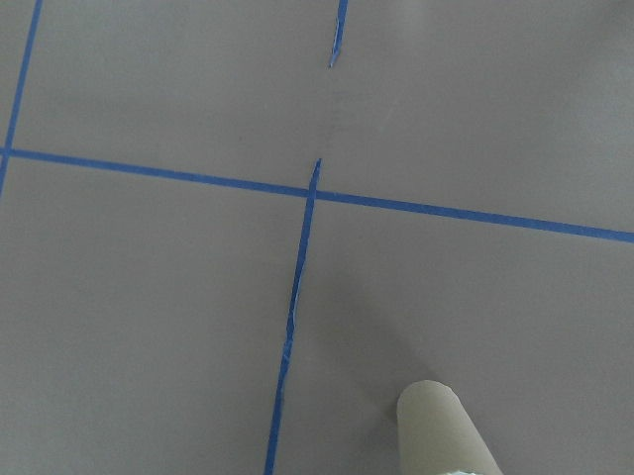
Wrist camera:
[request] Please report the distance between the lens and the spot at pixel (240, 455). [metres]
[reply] 0.505 m.
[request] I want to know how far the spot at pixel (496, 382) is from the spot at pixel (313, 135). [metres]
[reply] 0.324 m.
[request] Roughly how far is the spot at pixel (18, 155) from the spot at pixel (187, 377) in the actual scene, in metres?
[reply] 0.355 m.
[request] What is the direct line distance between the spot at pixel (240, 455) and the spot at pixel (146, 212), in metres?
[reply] 0.296 m.
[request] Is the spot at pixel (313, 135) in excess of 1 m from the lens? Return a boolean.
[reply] False
